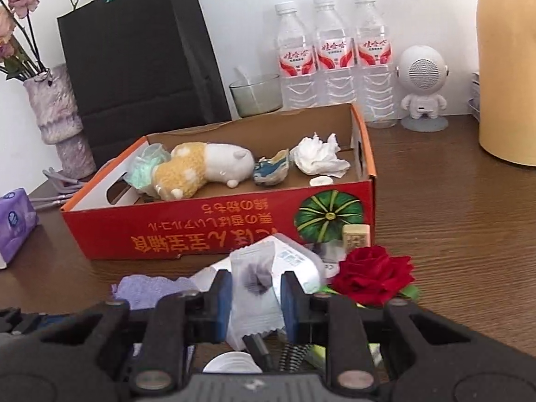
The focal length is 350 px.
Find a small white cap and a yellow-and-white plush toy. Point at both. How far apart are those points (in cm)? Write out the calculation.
Small white cap: pixel (282, 8), depth ≈ 48.1 cm
Yellow-and-white plush toy: pixel (194, 165), depth ≈ 44.4 cm
Offset in the image plane ≈ 28.1 cm
Depth offset = 48.1 - 44.4 = 3.7 cm
Distance = sqrt(offset in the image plane^2 + depth offset^2) = sqrt(28.1^2 + 3.7^2) = 28.3 cm
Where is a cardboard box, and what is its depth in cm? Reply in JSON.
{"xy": [109, 219], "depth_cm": 32.7}
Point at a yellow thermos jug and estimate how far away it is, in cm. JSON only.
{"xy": [524, 43], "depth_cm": 27.4}
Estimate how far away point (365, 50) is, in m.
0.472
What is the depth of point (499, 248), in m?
0.246
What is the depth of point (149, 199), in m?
0.479
